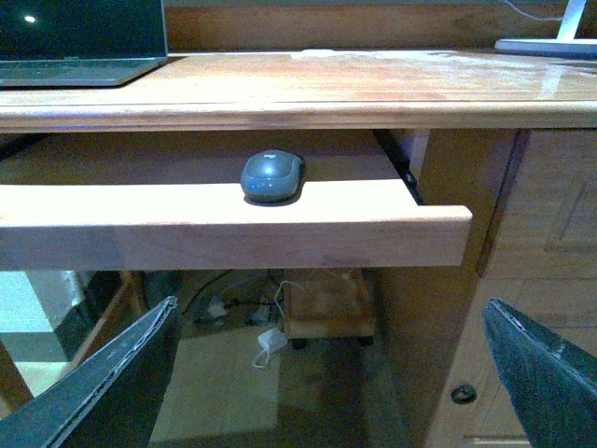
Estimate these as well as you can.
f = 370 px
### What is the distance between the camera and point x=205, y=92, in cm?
38.5

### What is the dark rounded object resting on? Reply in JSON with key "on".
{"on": "pull-out tray under the desktop"}

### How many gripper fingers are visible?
Two fingers

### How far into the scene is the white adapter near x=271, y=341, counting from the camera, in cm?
104.6

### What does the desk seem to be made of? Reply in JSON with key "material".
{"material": "wood"}

